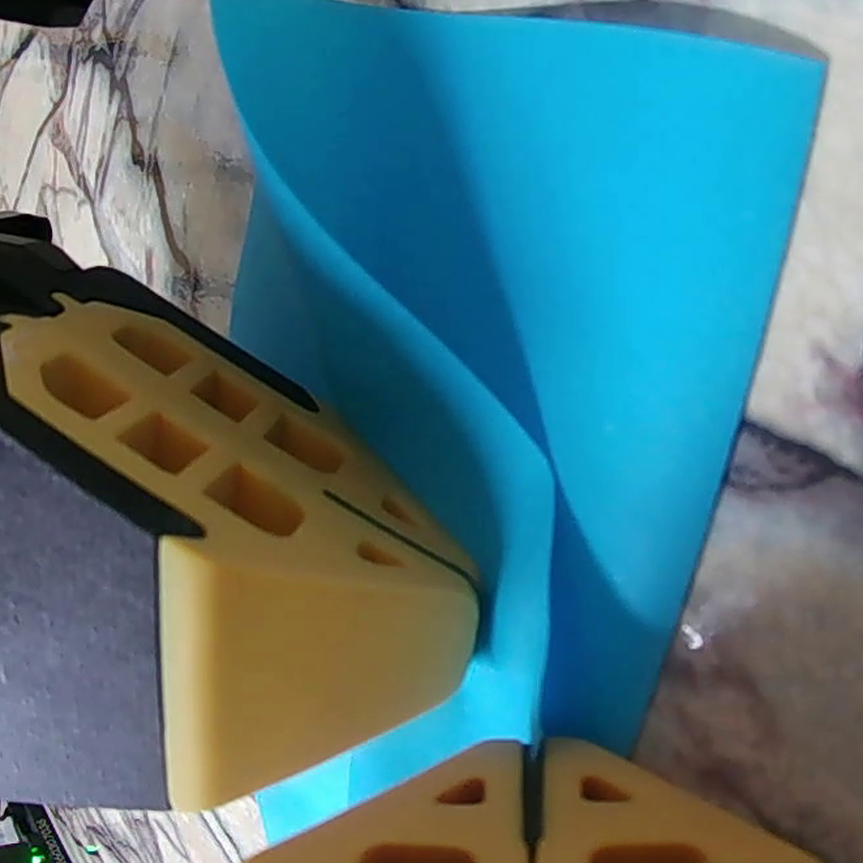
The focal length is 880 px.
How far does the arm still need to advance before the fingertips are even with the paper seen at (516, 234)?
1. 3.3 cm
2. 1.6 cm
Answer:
1
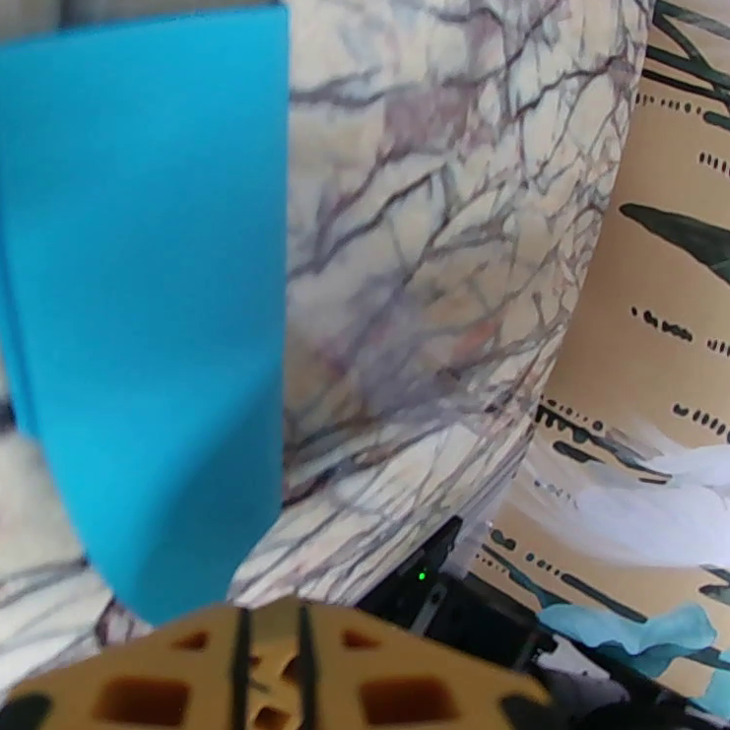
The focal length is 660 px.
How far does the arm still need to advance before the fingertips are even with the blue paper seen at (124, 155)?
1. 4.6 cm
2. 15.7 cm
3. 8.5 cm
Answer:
3
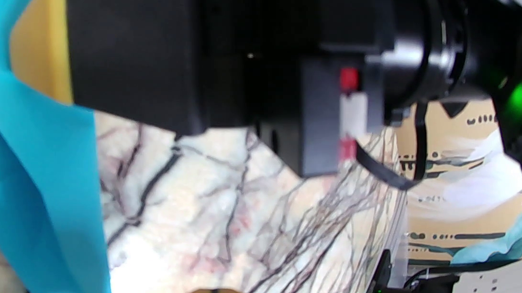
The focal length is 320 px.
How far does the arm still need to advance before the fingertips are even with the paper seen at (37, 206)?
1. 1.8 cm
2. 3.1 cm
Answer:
1
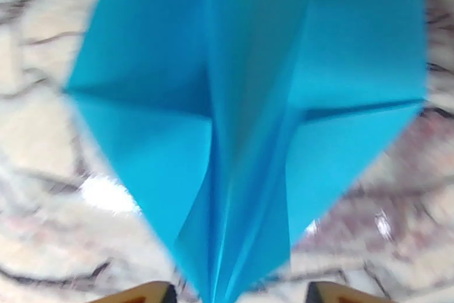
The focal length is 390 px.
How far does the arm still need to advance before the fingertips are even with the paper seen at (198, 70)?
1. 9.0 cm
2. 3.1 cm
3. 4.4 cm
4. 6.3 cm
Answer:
3
